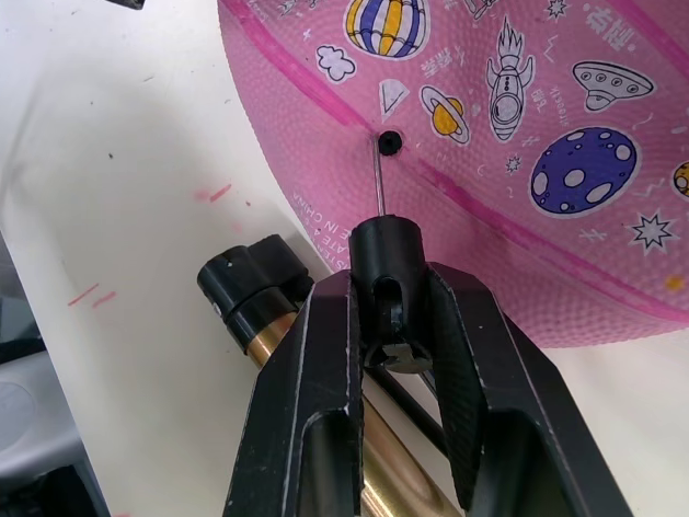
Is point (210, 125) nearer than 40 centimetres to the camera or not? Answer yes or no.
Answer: Yes
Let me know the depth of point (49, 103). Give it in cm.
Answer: 28.3 centimetres
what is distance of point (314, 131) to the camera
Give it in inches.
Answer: 5.0 inches
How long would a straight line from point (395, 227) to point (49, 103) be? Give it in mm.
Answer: 298 millimetres
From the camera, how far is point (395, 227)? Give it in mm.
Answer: 95 millimetres
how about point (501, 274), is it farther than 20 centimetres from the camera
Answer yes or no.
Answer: No
